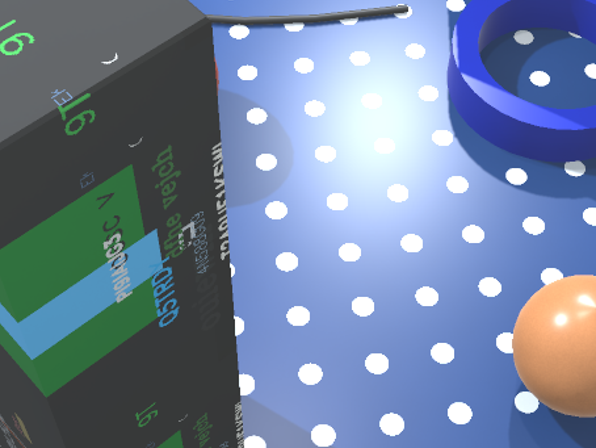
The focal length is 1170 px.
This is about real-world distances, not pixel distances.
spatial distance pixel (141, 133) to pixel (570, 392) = 273 millimetres
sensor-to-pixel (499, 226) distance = 537 millimetres
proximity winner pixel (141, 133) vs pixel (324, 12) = Pixel (141, 133)
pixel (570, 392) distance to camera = 448 millimetres
